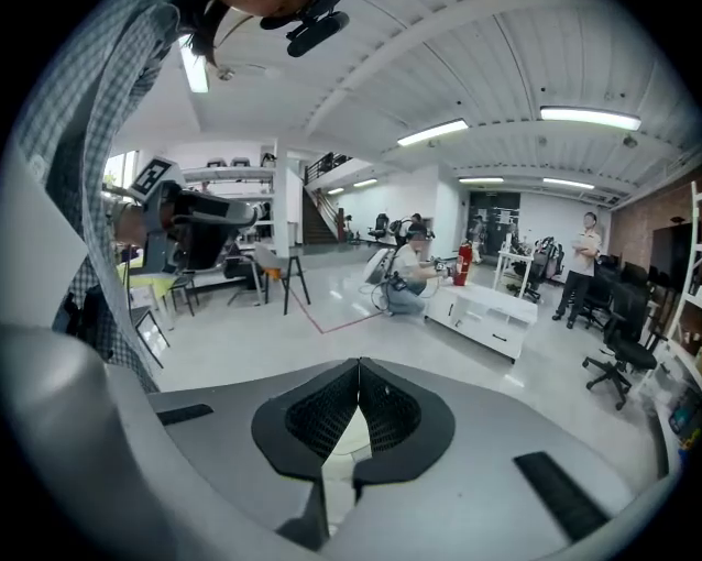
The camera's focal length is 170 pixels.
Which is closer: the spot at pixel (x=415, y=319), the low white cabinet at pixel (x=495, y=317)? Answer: Pretty sure it's the low white cabinet at pixel (x=495, y=317).
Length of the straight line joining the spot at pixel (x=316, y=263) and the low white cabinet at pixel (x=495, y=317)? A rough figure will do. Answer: Straight line: 3.3 m.
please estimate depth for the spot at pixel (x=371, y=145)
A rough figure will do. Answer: The camera is 3.1 m from the spot at pixel (x=371, y=145).
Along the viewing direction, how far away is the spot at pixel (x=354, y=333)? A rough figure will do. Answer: I'd say 1.5 m.
